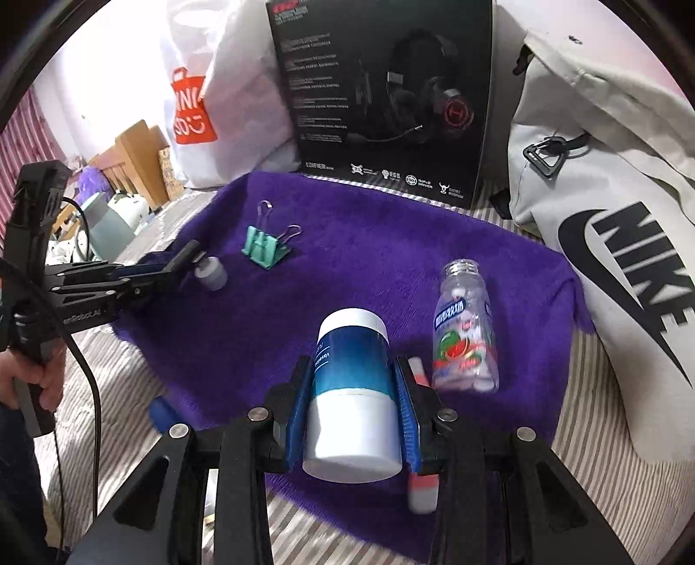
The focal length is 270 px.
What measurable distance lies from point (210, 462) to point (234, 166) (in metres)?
0.317

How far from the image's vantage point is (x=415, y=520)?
0.328ft

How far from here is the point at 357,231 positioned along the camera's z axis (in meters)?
0.221

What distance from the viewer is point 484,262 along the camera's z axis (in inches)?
7.06

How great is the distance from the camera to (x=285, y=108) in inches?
9.54

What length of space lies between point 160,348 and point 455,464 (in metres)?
0.217

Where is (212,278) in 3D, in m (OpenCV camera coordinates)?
(-0.114, -0.014, 0.196)

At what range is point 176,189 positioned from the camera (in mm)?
607

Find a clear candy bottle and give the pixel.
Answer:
[465, 330]

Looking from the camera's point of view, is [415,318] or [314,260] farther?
[314,260]

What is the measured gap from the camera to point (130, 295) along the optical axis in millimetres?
138

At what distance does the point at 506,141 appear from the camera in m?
0.191

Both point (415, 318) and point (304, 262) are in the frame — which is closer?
point (415, 318)

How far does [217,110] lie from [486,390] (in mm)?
337

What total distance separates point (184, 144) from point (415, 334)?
0.338 m

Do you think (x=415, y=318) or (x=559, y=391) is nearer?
(x=559, y=391)

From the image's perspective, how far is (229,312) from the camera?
0.193 meters

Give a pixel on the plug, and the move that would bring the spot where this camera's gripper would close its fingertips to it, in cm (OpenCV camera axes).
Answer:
(211, 272), offset (-11.5, -5.5, 6.4)

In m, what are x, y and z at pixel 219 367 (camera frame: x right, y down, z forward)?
(-0.094, 0.050, 0.167)
